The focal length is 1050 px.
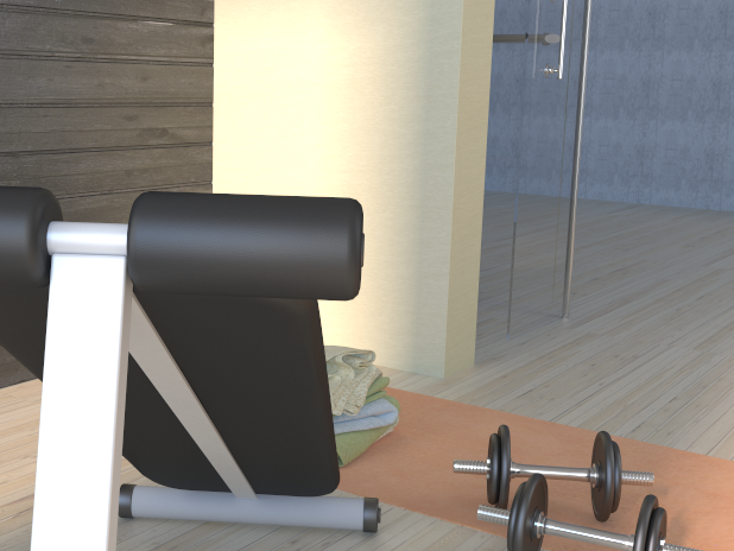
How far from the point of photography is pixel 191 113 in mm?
3311

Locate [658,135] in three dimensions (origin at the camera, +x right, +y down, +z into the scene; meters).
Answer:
(2.14, -1.03, 7.93)

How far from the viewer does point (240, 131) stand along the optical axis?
11.0 feet

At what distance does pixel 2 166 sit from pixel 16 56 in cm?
29

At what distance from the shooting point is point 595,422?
8.99ft

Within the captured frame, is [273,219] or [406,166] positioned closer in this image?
[273,219]

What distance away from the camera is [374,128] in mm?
3089

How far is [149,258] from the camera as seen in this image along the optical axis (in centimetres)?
80

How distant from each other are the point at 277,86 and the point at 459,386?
1077mm

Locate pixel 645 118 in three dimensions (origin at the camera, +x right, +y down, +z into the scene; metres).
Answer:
(2.05, -1.17, 7.96)

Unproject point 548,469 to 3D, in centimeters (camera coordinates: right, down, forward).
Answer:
(35, 38, 209)

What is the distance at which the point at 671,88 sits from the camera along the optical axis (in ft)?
25.7

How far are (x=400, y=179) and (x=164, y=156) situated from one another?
0.75 m

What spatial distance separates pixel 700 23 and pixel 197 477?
6786mm

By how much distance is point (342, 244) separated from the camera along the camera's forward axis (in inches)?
31.5

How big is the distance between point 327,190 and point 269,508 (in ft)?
4.66

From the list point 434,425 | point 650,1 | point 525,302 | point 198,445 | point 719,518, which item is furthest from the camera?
point 650,1

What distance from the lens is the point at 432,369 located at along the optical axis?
3095 mm

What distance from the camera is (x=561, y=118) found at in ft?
12.0

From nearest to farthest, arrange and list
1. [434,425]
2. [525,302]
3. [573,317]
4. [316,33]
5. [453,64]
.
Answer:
[434,425] < [453,64] < [316,33] < [525,302] < [573,317]

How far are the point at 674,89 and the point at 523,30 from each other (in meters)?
4.28

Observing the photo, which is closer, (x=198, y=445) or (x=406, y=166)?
(x=198, y=445)

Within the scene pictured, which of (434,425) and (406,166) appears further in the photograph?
(406,166)
